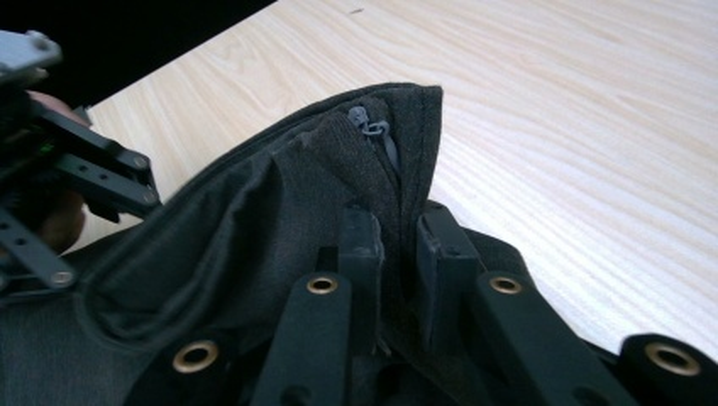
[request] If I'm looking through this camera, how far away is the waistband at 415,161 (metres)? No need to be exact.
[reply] ~0.10 metres
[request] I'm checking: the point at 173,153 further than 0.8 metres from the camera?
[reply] No
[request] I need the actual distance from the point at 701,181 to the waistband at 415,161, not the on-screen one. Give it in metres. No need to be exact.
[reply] ~0.23 metres
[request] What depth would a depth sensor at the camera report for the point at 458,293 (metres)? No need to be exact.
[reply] ~0.08 metres
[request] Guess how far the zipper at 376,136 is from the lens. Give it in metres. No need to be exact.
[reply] ~0.11 metres
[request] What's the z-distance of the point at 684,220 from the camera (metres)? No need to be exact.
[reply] ~0.21 metres
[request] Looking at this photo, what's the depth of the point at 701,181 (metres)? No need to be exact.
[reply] ~0.22 metres
